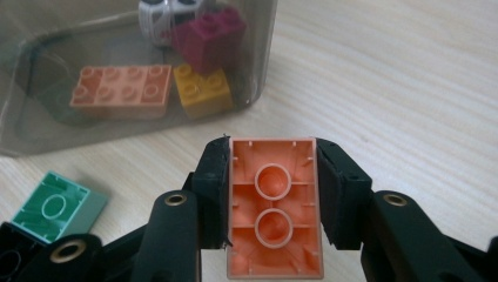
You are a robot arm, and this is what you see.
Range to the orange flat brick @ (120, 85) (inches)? 6.7 inches
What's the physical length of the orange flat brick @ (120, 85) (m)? 0.064 meters
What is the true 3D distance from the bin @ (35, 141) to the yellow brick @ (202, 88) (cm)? 12.8 centimeters
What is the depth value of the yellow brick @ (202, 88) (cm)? 16.4 centimeters
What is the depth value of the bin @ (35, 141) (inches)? 7.1 inches
